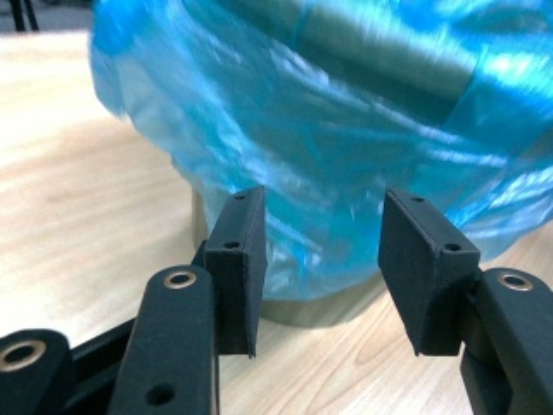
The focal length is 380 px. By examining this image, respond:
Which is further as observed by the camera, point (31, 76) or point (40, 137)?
point (31, 76)

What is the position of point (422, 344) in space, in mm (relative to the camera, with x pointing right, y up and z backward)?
(32, -30, -81)

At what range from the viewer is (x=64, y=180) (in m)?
0.29

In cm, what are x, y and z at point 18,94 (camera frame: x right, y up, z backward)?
(-23.6, 10.4, -35.0)

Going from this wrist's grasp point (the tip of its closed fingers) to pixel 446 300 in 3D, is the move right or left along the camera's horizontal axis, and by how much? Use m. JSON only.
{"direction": "right", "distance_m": 0.021}

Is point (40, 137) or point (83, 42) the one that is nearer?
point (40, 137)

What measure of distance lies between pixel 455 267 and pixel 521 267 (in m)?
0.34

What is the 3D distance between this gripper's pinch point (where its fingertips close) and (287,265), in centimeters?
6.8

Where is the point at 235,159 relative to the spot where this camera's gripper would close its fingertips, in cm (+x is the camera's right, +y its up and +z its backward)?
(-3.0, 2.7, -4.3)

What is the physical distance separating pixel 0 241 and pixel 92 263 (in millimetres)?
59

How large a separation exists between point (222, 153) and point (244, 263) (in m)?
0.09

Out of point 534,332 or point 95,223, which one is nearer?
point 534,332

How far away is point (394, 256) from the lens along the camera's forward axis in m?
0.10

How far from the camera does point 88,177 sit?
0.30 metres

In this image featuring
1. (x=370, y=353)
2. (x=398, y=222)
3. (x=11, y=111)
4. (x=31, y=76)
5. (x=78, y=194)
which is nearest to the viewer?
(x=398, y=222)

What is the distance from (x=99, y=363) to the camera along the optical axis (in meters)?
0.07

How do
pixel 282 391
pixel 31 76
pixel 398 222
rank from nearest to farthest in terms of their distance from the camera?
pixel 398 222 → pixel 282 391 → pixel 31 76

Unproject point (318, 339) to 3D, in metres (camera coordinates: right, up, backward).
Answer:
(0.029, -0.089, -0.251)

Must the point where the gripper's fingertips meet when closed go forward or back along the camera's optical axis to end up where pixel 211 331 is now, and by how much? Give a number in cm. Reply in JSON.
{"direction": "back", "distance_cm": 5.3}

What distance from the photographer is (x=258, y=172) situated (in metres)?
0.16

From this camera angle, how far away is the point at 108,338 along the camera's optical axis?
69 mm

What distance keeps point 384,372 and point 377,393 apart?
16mm

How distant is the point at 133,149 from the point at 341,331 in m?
0.23

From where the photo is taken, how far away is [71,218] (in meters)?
0.27

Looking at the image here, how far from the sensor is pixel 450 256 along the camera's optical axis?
7.3 cm

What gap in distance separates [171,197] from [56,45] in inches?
10.29

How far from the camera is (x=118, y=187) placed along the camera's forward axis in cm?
30.1
